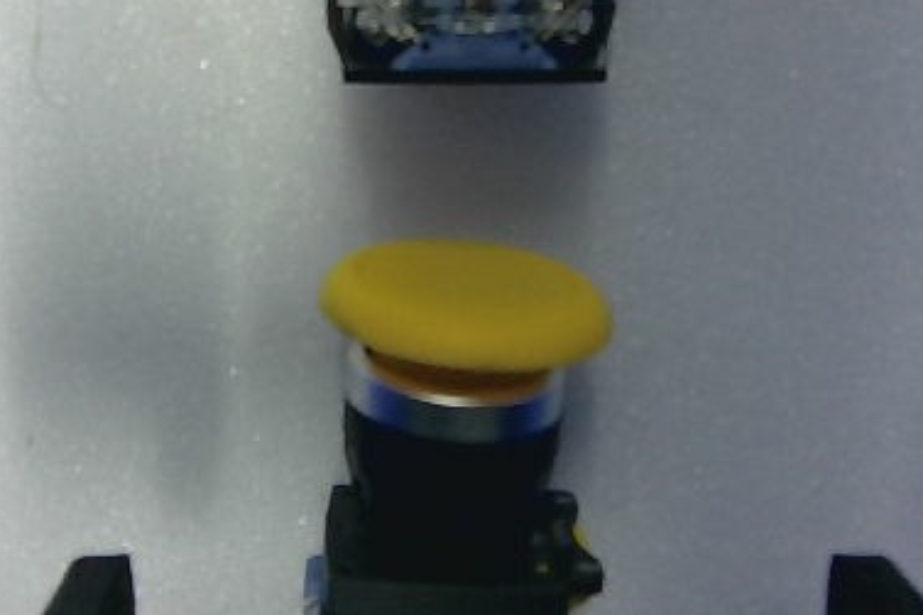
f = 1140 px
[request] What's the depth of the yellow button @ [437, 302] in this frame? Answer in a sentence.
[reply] The yellow button @ [437, 302] lies at roughly 14.7 cm from the camera.
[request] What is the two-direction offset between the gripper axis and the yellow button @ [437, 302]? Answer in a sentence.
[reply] In the wrist camera view, aligning the jaws with the yellow button @ [437, 302] takes a move of 0.8 cm left and 4.2 cm up.
